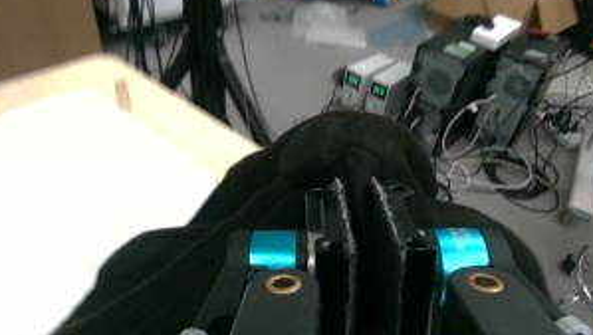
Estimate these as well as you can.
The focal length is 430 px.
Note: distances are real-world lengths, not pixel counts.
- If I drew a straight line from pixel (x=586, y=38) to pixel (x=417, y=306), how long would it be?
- Measured point to point, pixel (x=586, y=38) and pixel (x=417, y=306) are 2694 millimeters apart.
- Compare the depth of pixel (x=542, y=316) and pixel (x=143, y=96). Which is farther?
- Ranking pixel (x=542, y=316) and pixel (x=143, y=96) by depth, the farther comes out as pixel (x=143, y=96).
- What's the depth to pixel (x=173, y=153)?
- Pixel (x=173, y=153) is at a depth of 365 millimeters.
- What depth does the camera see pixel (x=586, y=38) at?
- In camera coordinates, pixel (x=586, y=38) has a depth of 2216 millimeters.
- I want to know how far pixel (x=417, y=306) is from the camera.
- Looking through the camera, pixel (x=417, y=306) is about 78 millimeters away.
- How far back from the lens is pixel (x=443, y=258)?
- The z-distance from the camera to pixel (x=443, y=258) is 77 millimeters.
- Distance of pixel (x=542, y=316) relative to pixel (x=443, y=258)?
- Taking depth into account, pixel (x=443, y=258) and pixel (x=542, y=316) are 21 millimeters apart.
